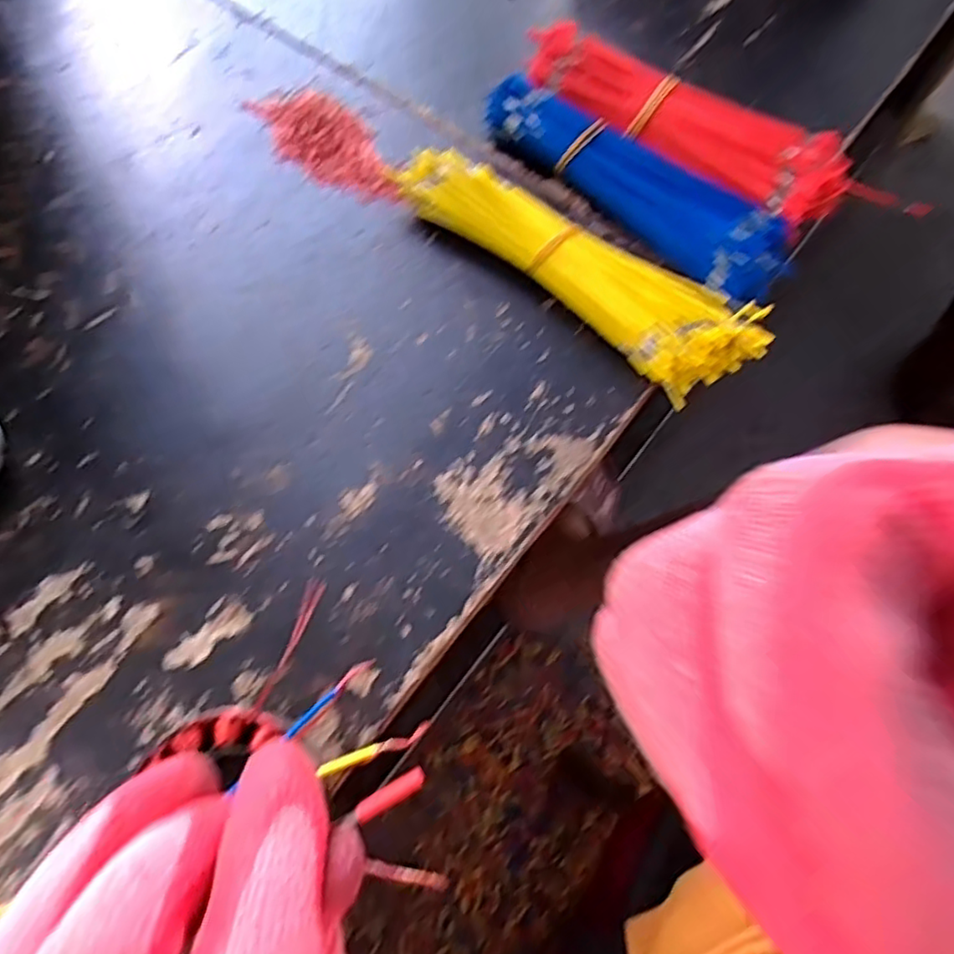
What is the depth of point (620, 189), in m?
0.47
